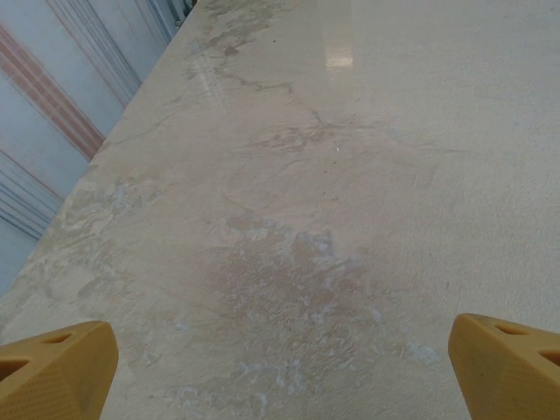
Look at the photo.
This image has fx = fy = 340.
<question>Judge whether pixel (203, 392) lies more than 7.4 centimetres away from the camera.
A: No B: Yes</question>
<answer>B: Yes</answer>
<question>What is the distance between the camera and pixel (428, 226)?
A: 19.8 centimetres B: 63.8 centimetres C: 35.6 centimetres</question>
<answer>A: 19.8 centimetres</answer>
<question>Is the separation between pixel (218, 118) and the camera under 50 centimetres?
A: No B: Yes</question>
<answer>B: Yes</answer>
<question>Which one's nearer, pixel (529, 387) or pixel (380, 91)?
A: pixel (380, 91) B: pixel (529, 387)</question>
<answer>B: pixel (529, 387)</answer>
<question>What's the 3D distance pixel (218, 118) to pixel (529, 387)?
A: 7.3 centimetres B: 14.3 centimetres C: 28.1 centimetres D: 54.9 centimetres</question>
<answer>C: 28.1 centimetres</answer>
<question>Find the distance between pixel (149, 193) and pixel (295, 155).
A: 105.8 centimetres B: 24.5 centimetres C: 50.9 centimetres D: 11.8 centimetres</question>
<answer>D: 11.8 centimetres</answer>
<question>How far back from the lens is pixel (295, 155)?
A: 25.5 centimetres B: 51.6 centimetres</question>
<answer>A: 25.5 centimetres</answer>
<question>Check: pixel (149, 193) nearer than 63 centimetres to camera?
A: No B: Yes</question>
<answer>B: Yes</answer>
